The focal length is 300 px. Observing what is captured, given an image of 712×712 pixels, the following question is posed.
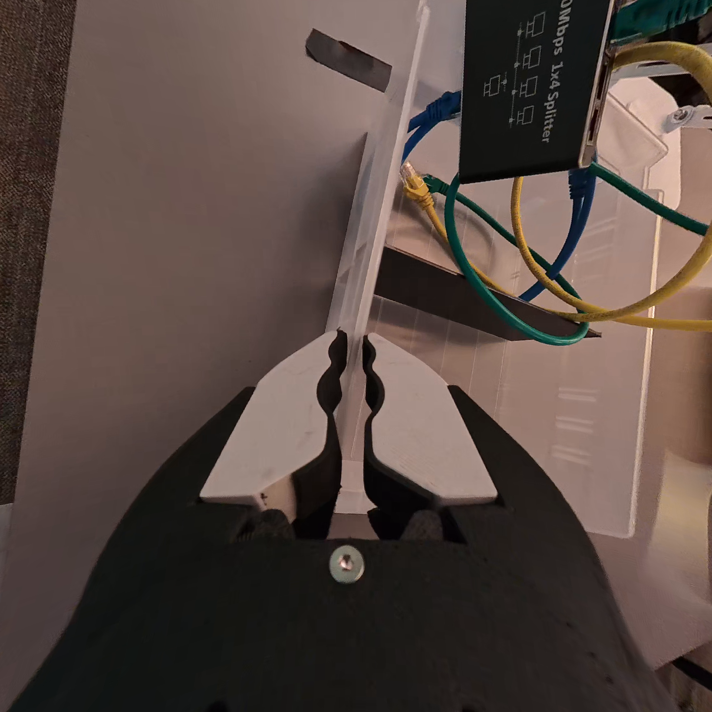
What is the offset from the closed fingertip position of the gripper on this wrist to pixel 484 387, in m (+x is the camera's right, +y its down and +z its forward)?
(0.119, 0.038, 0.132)

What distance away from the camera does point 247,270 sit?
0.206 m

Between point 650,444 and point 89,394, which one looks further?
point 650,444

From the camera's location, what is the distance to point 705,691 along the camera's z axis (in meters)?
1.679

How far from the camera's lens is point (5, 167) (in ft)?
2.301

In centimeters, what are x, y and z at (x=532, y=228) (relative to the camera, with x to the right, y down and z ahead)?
(17.1, -12.3, 29.0)

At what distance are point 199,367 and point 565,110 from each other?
0.232 m

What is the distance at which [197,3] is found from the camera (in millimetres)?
198

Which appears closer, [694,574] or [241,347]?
[241,347]

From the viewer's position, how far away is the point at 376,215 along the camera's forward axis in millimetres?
142

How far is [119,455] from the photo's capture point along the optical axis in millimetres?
176

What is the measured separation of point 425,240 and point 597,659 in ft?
0.827

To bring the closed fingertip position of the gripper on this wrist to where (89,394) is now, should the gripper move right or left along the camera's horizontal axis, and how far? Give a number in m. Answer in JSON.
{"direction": "left", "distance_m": 0.152}

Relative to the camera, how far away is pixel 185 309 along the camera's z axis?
0.191 meters

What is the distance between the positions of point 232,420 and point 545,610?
0.076m

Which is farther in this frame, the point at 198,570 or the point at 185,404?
the point at 185,404

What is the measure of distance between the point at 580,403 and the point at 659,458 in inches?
10.69

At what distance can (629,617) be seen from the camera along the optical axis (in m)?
0.351

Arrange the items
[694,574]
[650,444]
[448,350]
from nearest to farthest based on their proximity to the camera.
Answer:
1. [448,350]
2. [650,444]
3. [694,574]

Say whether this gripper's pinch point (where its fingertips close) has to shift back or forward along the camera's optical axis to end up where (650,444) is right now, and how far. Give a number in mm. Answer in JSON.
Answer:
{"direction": "forward", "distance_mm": 237}

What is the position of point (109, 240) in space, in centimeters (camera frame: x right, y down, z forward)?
(-14.6, -6.8, 17.7)

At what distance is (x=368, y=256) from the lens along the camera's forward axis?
0.137 meters

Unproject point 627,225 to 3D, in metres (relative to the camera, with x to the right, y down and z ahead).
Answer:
(0.205, -0.098, 0.225)

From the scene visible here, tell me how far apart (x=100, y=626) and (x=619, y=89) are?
603mm

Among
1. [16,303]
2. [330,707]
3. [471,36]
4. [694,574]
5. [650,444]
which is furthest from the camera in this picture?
[16,303]

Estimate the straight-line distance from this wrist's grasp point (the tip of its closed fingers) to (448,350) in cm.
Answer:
14.4

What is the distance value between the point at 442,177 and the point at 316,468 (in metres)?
0.287
